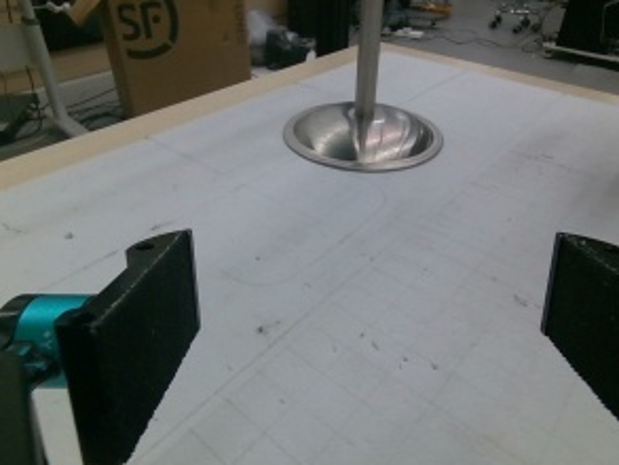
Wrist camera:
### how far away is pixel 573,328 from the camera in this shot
~8.9 centimeters

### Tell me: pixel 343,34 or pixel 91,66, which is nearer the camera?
Pixel 343,34

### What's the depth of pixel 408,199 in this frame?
~34.5 centimeters

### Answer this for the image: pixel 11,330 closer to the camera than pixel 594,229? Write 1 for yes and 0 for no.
1

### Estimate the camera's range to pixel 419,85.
~55.6 centimeters

